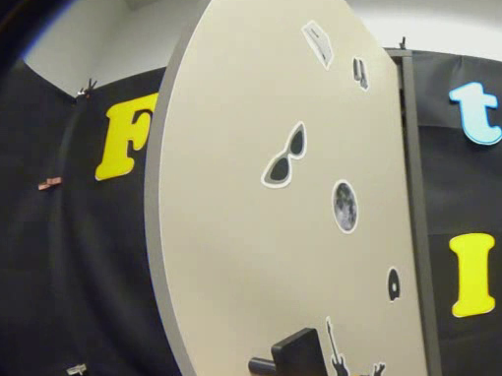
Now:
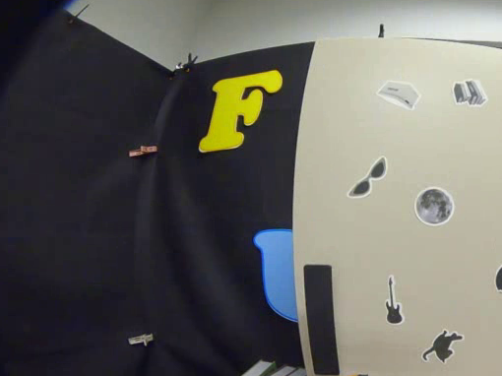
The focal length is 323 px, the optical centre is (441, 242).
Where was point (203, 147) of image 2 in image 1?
[99, 175]
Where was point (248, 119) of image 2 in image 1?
[137, 143]
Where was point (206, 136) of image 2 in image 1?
[101, 163]
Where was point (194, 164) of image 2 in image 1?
[93, 193]
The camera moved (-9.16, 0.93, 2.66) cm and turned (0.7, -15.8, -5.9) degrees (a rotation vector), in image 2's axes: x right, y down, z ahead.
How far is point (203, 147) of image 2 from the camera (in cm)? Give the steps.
In image 1: (99, 175)
Lens distortion: too large to triangulate
Depth by eye ≈ 70.1 cm
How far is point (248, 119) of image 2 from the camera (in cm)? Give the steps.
In image 1: (137, 143)
Lens distortion: too large to triangulate
Depth by eye ≈ 71.3 cm
